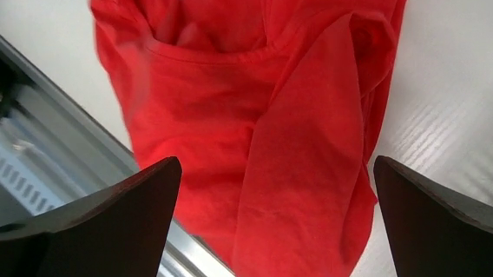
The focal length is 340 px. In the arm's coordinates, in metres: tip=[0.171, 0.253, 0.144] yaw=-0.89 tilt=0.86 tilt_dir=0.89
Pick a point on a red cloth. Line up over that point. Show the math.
Red cloth: pixel (253, 76)
Spot straight below the gripper: (303, 149)
Error right in the picture ≈ -0.042 m
Error up in the picture ≈ 0.050 m
Picture right, in the arm's axes = (cos(yaw), sin(yaw)) = (cos(-0.89), sin(-0.89)) = (0.629, -0.777)
Picture up, in the arm's axes = (-sin(yaw), cos(yaw)) = (0.777, 0.629)
Move = error right * picture right + error up * picture up = -0.042 * (0.629, -0.777) + 0.050 * (0.777, 0.629) = (0.012, 0.064) m
Target = tip + move = (0.171, 0.253) + (0.012, 0.064) = (0.183, 0.317) m
Length of the move = sqrt(0.012^2 + 0.064^2) = 0.065 m
Already lined up (within 0.02 m)? 0.065 >= 0.02, so no
